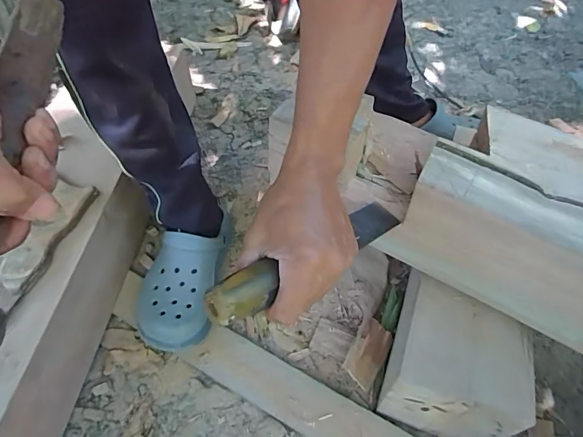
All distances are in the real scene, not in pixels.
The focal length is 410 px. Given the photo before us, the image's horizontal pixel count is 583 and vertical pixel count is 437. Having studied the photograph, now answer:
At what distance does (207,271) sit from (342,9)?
1.470 feet

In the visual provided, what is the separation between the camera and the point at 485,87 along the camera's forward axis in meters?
0.997

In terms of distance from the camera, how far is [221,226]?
0.708 metres

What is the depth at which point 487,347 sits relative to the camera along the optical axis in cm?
44.1

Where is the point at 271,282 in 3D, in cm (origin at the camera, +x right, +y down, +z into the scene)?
(-1.4, 4.6, 29.4)

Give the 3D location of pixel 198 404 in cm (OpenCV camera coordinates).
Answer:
(-13.1, 26.6, 59.1)

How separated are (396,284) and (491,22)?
0.942 m

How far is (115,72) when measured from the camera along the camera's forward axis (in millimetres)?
468

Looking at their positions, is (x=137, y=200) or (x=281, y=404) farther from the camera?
(x=137, y=200)

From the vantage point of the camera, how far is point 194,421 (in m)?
0.580

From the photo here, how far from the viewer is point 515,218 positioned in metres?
0.357

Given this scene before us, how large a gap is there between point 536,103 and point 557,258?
0.785 m

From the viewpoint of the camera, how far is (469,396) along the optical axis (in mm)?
408

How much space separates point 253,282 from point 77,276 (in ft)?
1.234

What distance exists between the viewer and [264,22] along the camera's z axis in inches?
44.78

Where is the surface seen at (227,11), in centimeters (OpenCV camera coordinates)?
(-18.1, -59.4, 117.8)

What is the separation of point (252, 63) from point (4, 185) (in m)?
0.903

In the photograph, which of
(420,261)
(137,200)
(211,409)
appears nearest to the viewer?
(420,261)

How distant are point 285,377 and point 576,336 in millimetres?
376

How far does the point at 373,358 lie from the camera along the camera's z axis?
23.28 inches

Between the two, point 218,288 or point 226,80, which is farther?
point 226,80

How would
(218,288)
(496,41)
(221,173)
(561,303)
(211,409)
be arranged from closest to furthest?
1. (218,288)
2. (561,303)
3. (211,409)
4. (221,173)
5. (496,41)

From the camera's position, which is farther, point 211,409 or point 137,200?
point 137,200
